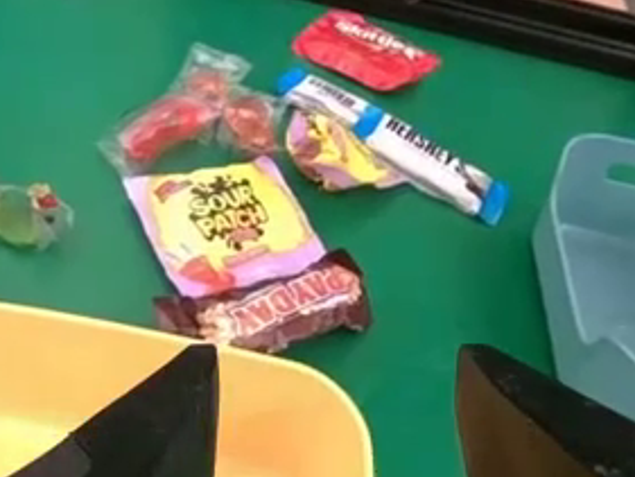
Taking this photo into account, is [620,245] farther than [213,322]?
Yes

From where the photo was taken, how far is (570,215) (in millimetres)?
406

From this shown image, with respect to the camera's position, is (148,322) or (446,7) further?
(446,7)

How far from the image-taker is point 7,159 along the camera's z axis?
35.4cm

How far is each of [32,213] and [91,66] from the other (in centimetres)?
14.2

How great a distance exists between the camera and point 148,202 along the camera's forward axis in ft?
1.132

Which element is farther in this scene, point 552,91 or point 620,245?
point 552,91

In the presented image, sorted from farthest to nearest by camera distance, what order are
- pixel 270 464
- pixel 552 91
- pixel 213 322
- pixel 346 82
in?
1. pixel 552 91
2. pixel 346 82
3. pixel 213 322
4. pixel 270 464

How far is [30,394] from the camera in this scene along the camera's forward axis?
249mm

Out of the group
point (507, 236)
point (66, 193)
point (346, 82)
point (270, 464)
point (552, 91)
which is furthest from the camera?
point (552, 91)

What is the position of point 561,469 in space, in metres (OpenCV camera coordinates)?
(0.024, 0.023, 0.074)

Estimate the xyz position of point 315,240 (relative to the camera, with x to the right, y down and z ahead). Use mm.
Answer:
(-2, 1, 362)

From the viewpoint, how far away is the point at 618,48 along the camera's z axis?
556 mm

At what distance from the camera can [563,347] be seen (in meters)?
0.328

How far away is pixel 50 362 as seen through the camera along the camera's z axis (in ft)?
0.790

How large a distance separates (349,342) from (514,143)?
0.204 metres

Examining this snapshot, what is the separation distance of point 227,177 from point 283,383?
15.0 cm

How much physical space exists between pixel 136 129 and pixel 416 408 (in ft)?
0.653

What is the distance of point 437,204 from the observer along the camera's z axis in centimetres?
40.8

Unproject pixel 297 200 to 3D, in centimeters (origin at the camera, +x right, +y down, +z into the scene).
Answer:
(-1.2, -2.0, 38.4)

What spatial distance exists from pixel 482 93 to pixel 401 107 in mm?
68

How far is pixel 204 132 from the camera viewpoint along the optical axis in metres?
0.396

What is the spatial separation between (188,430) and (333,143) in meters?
0.295
